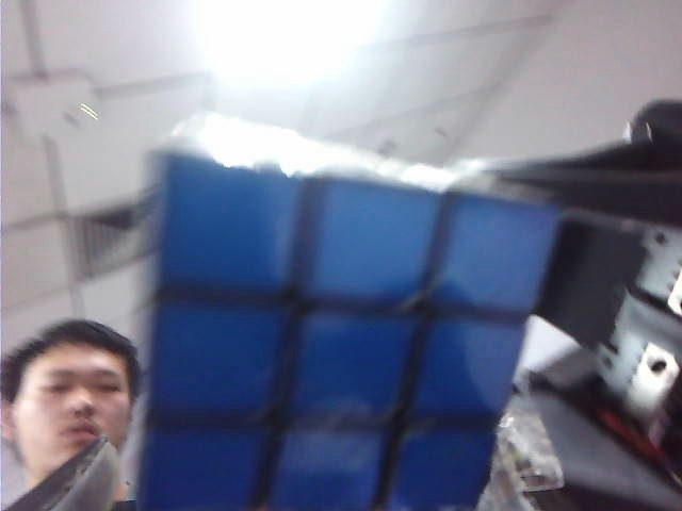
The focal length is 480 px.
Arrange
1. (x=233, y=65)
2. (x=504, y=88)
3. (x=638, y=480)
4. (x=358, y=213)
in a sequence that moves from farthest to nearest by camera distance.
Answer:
(x=504, y=88)
(x=233, y=65)
(x=638, y=480)
(x=358, y=213)

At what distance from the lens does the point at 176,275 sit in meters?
0.072

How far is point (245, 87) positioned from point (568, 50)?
90.82 inches

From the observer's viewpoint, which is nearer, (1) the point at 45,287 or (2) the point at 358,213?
(2) the point at 358,213

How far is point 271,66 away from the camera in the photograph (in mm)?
1880

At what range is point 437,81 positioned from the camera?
2.770 meters

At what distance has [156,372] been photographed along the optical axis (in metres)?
0.077

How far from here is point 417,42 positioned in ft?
7.717

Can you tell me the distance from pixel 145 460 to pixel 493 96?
3672 millimetres

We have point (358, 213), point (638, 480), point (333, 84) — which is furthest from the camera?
point (333, 84)

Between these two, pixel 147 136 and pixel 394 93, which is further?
pixel 394 93

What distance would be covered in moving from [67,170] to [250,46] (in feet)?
2.528

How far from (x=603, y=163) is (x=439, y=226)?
79mm

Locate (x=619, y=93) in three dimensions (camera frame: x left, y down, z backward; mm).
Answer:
(-1693, -1001, -3025)

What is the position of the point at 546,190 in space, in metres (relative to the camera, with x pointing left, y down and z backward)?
(-0.048, -0.015, -0.117)

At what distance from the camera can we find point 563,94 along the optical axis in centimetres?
322.4

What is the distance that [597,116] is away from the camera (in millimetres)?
3138

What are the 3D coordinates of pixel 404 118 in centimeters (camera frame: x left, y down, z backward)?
(-33.9, -80.3, -287.6)

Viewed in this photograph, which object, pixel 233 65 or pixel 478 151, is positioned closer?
pixel 233 65

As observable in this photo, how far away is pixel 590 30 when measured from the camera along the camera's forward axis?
9.938ft

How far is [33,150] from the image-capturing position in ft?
5.005

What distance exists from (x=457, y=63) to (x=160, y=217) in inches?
117.13

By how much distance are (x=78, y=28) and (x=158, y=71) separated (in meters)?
0.292
